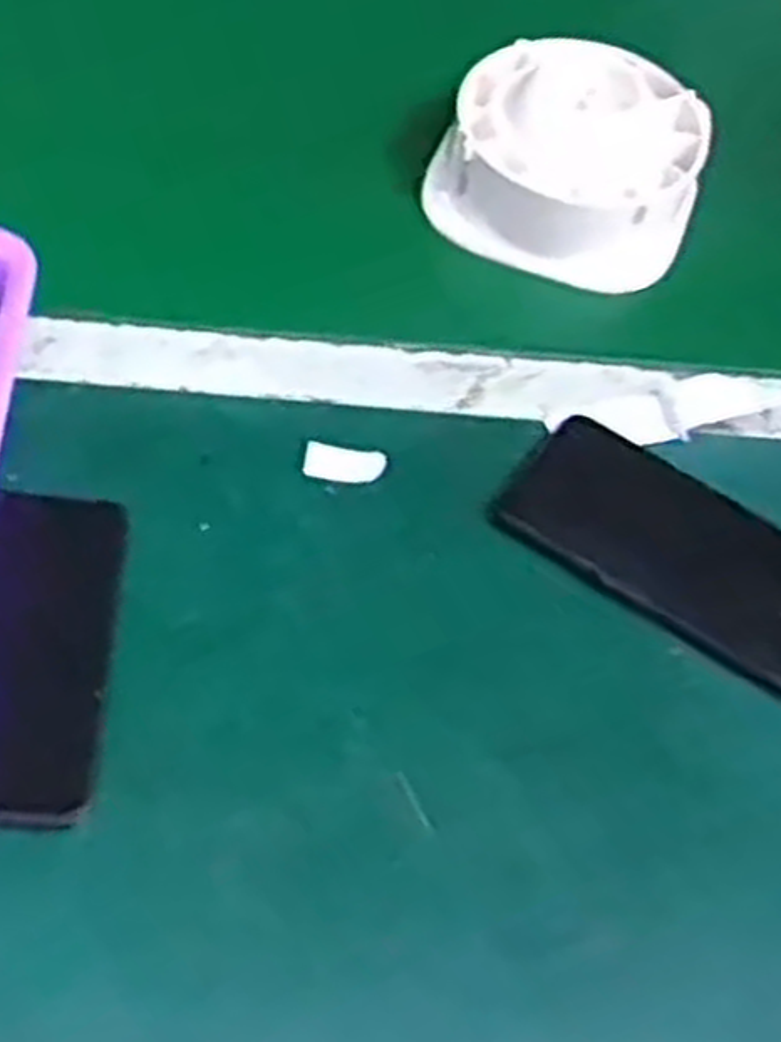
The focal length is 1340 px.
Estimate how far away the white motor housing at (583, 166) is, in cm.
74.2
